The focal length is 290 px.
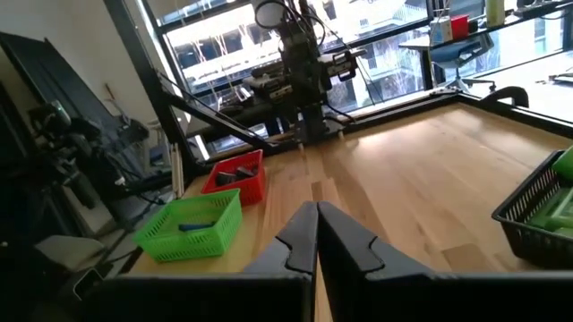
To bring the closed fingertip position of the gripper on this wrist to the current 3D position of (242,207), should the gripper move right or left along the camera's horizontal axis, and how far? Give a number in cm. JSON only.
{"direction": "left", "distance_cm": 10.7}

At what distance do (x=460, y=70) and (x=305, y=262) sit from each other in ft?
13.286

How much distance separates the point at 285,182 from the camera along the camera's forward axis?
60.1cm

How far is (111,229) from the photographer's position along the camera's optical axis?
2.729 m

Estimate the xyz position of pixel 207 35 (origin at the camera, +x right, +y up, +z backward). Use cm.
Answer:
(-100.6, 147.4, -338.9)

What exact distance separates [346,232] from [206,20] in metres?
3.795

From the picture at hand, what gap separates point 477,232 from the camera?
0.326 metres

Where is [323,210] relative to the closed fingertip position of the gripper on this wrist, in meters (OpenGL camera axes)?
(-0.001, 0.002, 0.015)

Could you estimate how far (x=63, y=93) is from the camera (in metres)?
2.396

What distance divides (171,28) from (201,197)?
352.5cm

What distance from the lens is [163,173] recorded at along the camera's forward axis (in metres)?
0.831

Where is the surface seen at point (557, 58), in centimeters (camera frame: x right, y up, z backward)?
(298.9, 115.1, -323.7)

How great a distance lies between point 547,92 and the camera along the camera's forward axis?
2732 millimetres

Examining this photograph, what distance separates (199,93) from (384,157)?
11.348 feet

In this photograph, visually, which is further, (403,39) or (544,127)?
(403,39)

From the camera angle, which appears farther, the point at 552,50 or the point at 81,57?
the point at 552,50

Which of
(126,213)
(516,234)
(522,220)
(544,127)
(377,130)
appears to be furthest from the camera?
(126,213)

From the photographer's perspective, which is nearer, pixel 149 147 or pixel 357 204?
pixel 357 204

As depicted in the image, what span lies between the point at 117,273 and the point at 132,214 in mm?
2742

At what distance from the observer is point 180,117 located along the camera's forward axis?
758mm

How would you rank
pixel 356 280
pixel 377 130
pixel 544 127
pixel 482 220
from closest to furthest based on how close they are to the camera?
pixel 356 280 → pixel 482 220 → pixel 544 127 → pixel 377 130

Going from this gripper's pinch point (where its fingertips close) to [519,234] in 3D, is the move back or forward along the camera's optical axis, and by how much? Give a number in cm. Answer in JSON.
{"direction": "forward", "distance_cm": 14.8}

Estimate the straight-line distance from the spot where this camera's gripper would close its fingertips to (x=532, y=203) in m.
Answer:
0.305

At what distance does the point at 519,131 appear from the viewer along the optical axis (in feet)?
1.658

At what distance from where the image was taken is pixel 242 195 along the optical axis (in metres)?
0.539

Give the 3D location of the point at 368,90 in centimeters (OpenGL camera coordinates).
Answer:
(94.2, 86.6, -359.4)

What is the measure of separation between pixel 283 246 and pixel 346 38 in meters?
3.759
